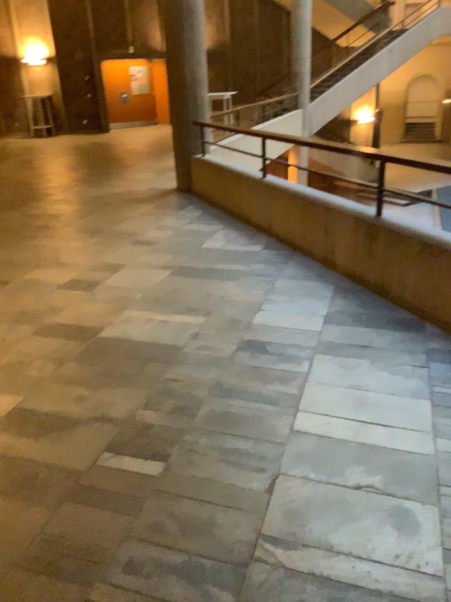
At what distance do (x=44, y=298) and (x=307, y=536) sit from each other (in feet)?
8.79

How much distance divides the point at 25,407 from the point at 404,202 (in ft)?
8.89

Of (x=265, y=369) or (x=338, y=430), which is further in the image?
(x=265, y=369)

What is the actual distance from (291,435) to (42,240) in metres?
3.69

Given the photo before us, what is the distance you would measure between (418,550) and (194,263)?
9.75 feet

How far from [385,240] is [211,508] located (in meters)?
2.32

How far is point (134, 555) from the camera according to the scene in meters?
1.67

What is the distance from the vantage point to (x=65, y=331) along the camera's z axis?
125 inches

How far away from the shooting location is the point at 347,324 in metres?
3.12

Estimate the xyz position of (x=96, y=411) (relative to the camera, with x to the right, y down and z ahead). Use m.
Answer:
(-0.62, 0.57, 2.41)

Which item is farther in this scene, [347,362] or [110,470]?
[347,362]

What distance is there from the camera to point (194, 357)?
2.83 metres

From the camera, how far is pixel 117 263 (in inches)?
170

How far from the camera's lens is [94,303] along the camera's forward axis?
358 centimetres

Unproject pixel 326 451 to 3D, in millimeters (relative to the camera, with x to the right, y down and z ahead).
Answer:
(427, 657, 2088)

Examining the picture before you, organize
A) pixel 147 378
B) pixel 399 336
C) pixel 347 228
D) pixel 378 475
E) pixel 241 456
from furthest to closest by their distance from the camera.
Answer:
pixel 347 228 > pixel 399 336 > pixel 147 378 > pixel 241 456 > pixel 378 475

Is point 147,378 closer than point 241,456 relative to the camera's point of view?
No

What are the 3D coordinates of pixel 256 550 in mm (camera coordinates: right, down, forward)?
(106, 855, 1668)

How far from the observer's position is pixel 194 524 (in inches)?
69.8

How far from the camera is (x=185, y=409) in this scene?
2.39 m

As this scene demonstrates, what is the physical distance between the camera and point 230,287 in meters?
3.75

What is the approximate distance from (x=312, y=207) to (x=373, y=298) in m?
1.19

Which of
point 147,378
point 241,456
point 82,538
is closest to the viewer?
point 82,538
